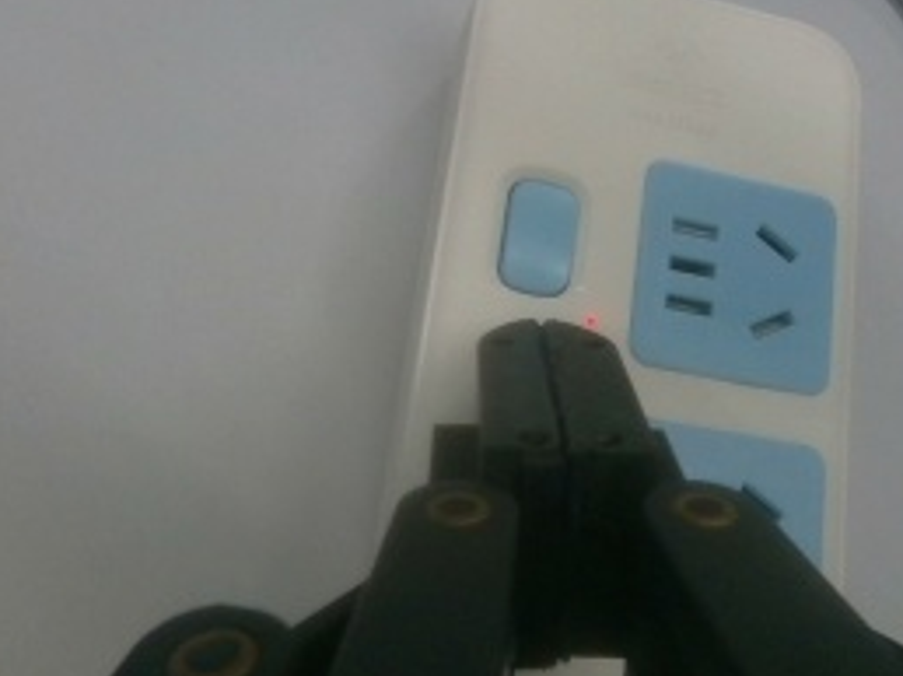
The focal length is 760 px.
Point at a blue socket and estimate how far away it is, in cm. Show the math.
Location: (736, 274)
Opposite edges: (724, 381), (749, 183)
Apparent span = √((749 - 724)² + (381 - 183)²) = 200 px
Physical span ≈ 3.4 cm
Distance = focal length · physical span / apparent span = 760 · 3.4 / 200 = 12.9 cm
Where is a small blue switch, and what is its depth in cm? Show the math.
Location: (537, 236)
Opposite edges: (531, 292), (547, 181)
Apparent span = √((547 - 531)² + (292 - 181)²) = 112 px
Physical span ≈ 1.8 cm
Distance = focal length · physical span / apparent span = 760 · 1.8 / 112 = 12.2 cm
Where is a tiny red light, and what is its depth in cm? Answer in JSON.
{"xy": [593, 323], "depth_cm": 11.8}
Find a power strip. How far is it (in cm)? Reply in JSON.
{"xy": [659, 75], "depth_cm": 12.9}
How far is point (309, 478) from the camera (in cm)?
13.5
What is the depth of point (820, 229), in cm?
12.8
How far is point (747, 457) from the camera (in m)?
0.118
